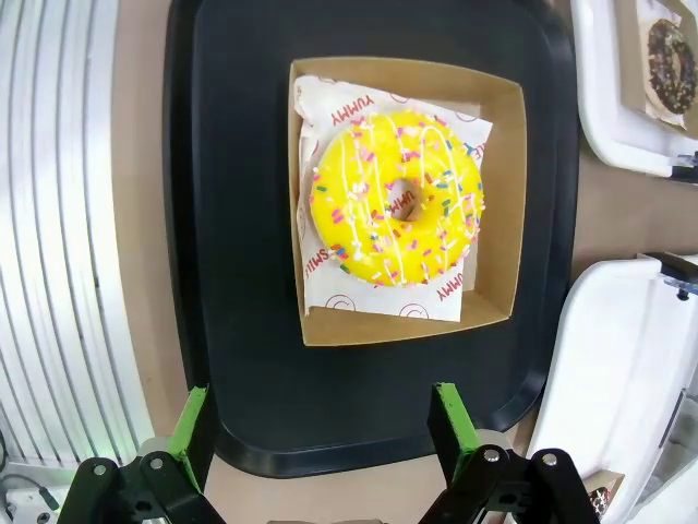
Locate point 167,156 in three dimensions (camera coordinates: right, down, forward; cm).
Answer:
(-9.3, -5.8, 18.0)

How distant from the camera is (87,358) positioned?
13.14 inches

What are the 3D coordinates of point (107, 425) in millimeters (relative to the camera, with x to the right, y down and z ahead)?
(-269, 172, 357)

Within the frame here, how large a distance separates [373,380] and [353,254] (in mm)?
106

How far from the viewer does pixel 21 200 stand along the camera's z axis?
0.273 meters

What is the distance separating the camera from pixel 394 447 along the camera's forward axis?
270mm

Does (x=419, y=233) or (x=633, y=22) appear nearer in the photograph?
(x=419, y=233)

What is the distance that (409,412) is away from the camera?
270 mm

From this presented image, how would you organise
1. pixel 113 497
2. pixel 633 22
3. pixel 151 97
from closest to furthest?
pixel 113 497, pixel 151 97, pixel 633 22

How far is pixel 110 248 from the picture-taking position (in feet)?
1.017

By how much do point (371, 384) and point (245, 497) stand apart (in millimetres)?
131

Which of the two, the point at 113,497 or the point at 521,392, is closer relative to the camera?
the point at 113,497

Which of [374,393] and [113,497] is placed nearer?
[113,497]

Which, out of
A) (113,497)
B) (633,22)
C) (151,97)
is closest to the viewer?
(113,497)

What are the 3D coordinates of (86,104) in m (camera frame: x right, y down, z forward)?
(-0.229, -0.144, 0.268)

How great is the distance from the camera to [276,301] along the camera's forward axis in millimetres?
227

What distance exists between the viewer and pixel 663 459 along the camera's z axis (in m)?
0.396

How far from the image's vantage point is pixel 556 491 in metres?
0.075

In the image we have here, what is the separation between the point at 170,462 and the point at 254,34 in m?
0.206

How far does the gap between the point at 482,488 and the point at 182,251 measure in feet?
0.598

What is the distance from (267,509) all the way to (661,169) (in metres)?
0.428

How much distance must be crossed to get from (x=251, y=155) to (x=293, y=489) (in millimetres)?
235

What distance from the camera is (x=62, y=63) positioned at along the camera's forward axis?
0.252 m
